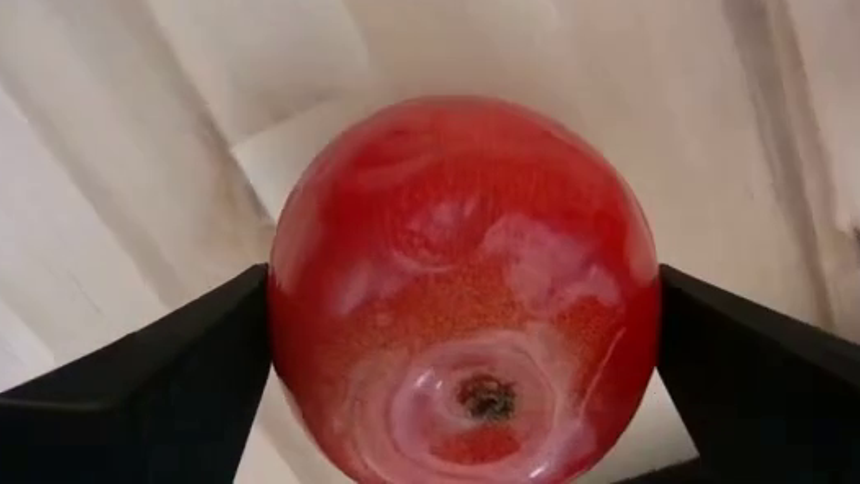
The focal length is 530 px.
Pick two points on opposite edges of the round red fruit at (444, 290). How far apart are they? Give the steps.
Actual span ≈ 6.5 cm
Edge pixels: (268, 290), (658, 290)
Span in pixels = 658 − 268 = 390 px
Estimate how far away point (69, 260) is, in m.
0.153
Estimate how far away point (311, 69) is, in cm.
13.2
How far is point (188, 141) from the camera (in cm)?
13.9
